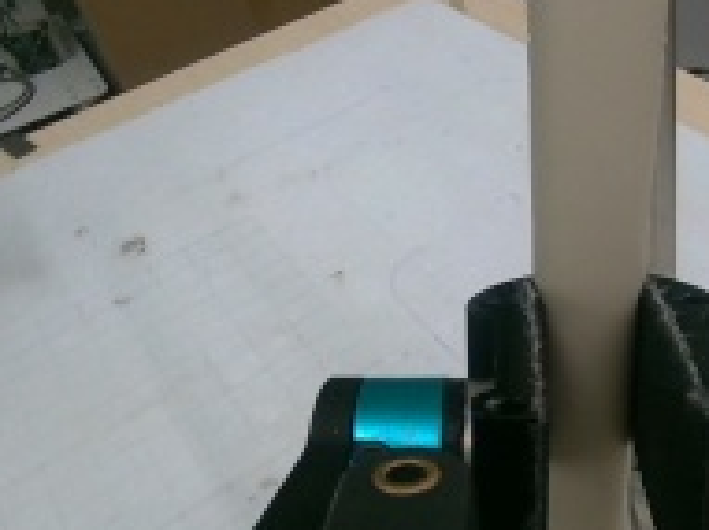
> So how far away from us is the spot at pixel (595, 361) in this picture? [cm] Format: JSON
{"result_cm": 10.1}
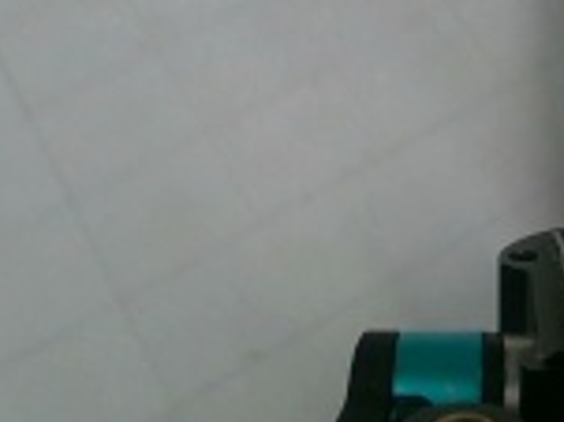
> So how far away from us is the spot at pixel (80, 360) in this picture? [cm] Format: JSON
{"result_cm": 13.0}
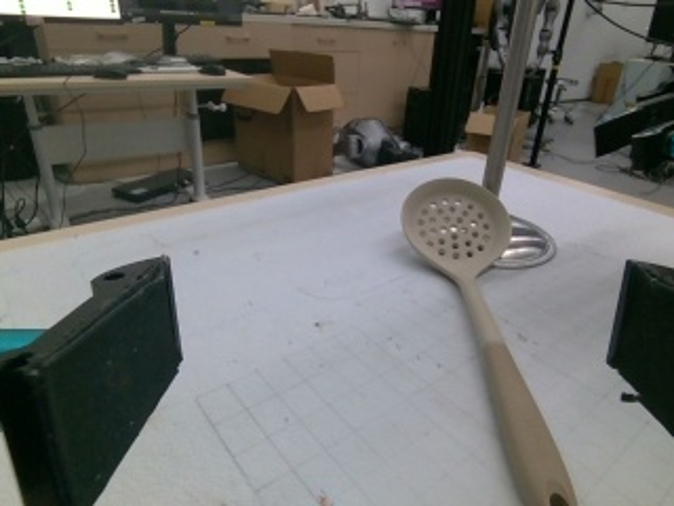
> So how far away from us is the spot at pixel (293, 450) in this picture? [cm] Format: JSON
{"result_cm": 23.5}
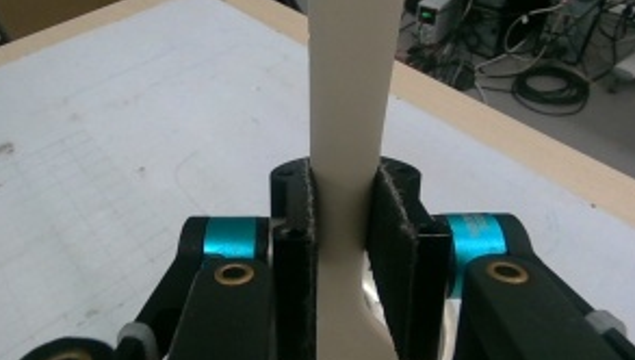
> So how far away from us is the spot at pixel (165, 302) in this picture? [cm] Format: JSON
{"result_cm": 7.1}
